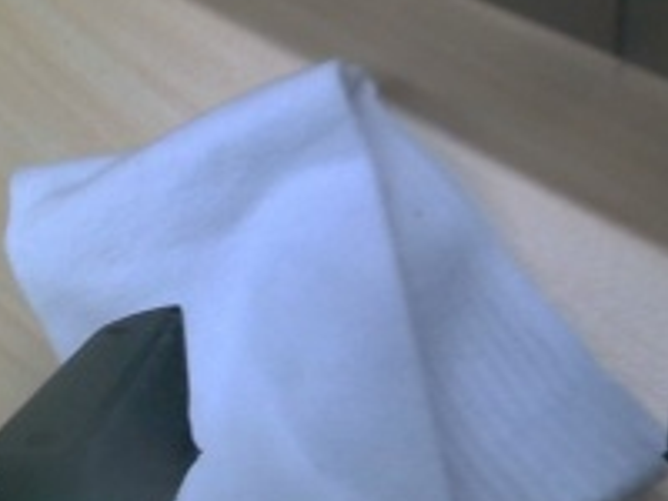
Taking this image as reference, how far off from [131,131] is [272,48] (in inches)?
1.61

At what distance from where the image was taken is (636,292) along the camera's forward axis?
13.6cm

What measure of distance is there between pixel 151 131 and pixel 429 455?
0.111 m

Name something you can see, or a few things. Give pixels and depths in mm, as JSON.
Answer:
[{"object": "sock", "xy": [328, 459], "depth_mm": 122}]

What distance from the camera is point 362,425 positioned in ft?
0.401

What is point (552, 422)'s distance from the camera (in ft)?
0.425

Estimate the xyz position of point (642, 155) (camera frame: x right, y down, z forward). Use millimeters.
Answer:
(62, -19, 145)

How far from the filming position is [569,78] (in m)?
0.156

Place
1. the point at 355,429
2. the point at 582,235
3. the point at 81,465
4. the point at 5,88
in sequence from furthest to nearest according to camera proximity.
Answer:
1. the point at 5,88
2. the point at 582,235
3. the point at 355,429
4. the point at 81,465

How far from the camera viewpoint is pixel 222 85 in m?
0.184

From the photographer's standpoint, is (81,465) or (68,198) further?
(68,198)

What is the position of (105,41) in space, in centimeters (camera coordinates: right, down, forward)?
(-6.1, -5.6, 20.2)

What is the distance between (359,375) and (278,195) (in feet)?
0.128

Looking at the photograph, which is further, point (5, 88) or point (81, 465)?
point (5, 88)

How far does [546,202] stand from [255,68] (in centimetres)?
8.0

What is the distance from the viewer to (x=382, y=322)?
0.126 m

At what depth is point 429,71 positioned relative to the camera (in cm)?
16.7

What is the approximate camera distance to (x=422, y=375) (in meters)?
0.124
